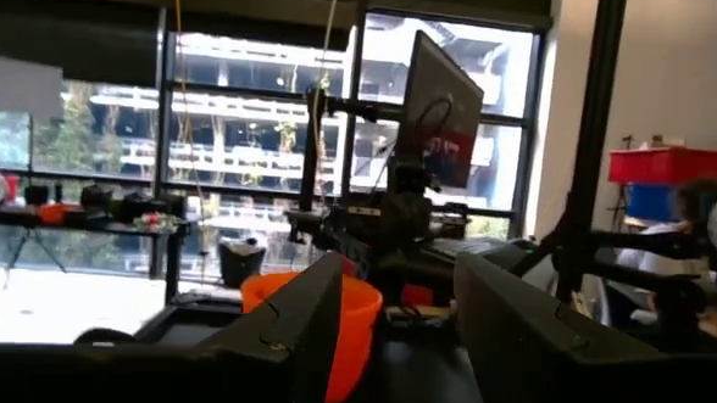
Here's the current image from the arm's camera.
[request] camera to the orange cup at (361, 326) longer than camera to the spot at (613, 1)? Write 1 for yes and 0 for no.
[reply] 0
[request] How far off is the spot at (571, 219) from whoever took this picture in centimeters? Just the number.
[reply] 72
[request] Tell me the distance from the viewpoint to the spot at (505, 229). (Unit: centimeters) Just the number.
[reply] 364
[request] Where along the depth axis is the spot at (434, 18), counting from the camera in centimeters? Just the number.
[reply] 350
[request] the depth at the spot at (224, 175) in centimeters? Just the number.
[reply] 347
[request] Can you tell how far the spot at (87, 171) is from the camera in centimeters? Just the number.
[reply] 328
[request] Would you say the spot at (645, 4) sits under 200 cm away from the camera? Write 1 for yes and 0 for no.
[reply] 0
